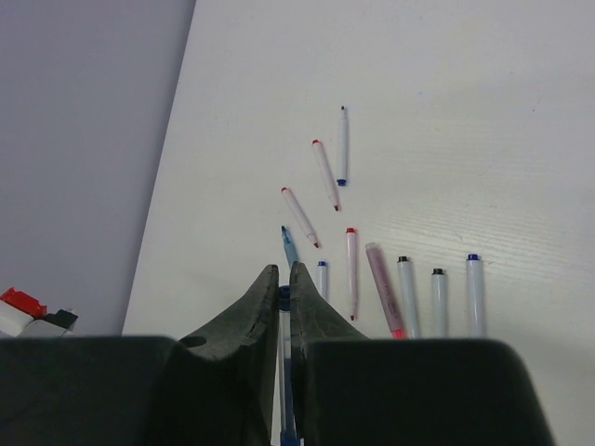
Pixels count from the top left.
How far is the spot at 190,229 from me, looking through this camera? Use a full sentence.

From the viewpoint of this photo, the spot at 190,229 is 55.2 centimetres away.

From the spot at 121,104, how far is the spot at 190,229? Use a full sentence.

In the real scene, the spot at 121,104 and the spot at 190,229 are separated by 25.7 centimetres, point to point.

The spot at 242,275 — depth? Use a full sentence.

In this image, the depth of the spot at 242,275 is roughly 45.8 centimetres.

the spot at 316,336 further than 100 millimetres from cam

No.

